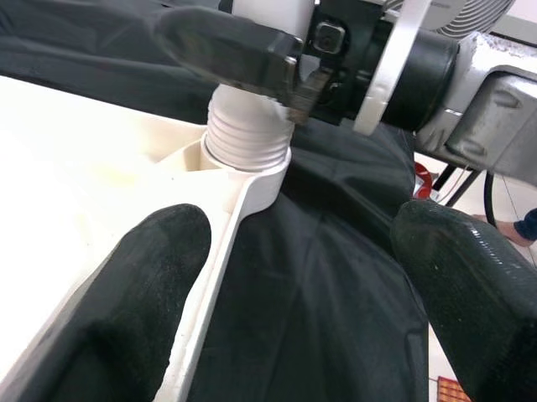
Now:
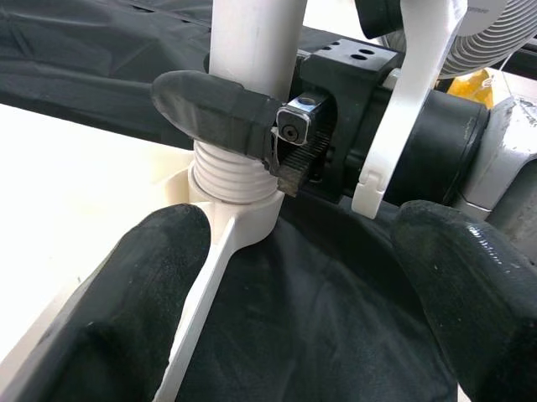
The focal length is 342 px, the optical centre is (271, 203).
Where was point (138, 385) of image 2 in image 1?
on the gripper
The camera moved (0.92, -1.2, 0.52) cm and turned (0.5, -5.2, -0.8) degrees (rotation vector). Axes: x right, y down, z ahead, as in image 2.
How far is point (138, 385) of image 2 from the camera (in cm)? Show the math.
Match in image 1: it moves with the camera, so can't triangulate
Depth by eye ~ 6.3 cm
